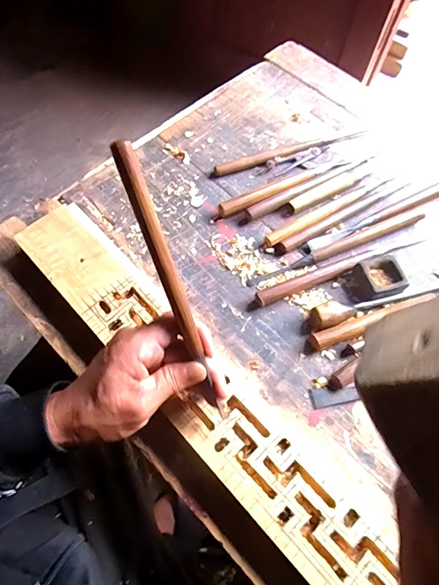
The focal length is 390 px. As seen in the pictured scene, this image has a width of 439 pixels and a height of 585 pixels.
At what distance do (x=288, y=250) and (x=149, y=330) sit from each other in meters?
0.249

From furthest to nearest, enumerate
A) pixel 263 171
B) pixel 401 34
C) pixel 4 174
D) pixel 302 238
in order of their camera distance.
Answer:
pixel 401 34, pixel 4 174, pixel 263 171, pixel 302 238

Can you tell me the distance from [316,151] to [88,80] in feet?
3.746

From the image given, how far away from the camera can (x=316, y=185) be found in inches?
20.90

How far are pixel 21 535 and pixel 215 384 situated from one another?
0.257 meters

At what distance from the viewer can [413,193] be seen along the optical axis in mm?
538

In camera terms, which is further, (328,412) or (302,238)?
(302,238)

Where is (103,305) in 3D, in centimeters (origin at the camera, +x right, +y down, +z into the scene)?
(-12.6, 1.4, 42.1)

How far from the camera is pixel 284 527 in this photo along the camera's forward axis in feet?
1.104

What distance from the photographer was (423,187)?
545 millimetres

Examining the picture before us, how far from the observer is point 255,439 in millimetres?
367

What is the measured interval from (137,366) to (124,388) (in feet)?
0.063

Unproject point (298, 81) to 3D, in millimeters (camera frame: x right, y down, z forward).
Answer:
(132, -351, 645)

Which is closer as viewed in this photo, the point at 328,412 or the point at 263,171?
the point at 328,412

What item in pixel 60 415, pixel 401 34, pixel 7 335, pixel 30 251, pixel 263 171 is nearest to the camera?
pixel 60 415

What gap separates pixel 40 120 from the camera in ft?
4.037

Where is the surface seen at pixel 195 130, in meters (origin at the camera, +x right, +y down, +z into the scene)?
(-0.036, -0.246, 0.586)

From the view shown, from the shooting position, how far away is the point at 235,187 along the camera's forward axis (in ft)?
1.795

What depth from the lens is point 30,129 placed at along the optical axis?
121.1 centimetres

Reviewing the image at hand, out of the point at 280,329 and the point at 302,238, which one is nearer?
the point at 280,329

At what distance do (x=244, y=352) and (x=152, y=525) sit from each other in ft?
0.783

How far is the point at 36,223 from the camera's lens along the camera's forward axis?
0.460 m

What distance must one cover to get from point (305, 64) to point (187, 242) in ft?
1.354
